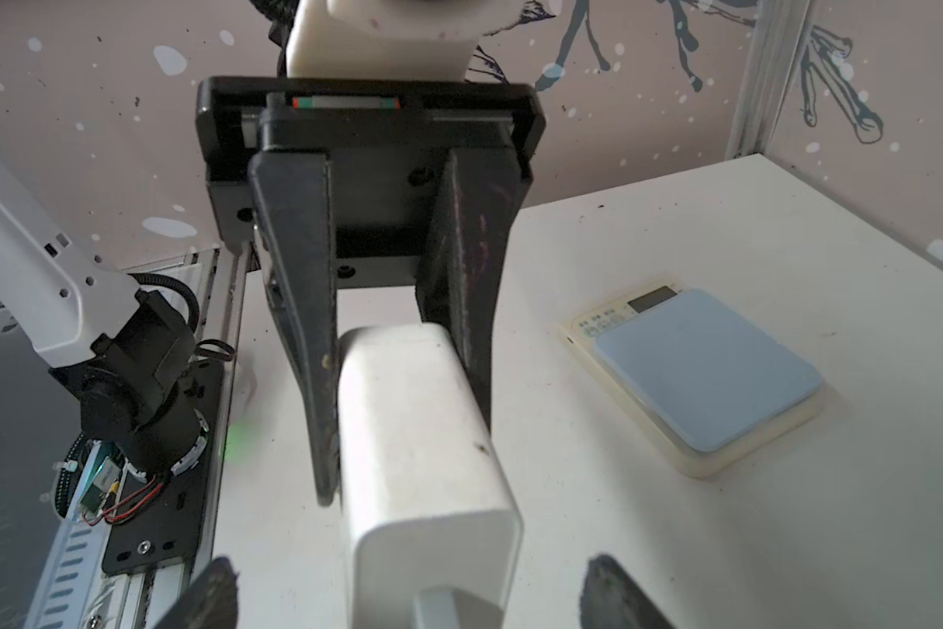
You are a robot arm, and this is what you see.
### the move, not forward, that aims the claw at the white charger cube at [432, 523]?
right: 0.1 inches and up: 0.5 inches

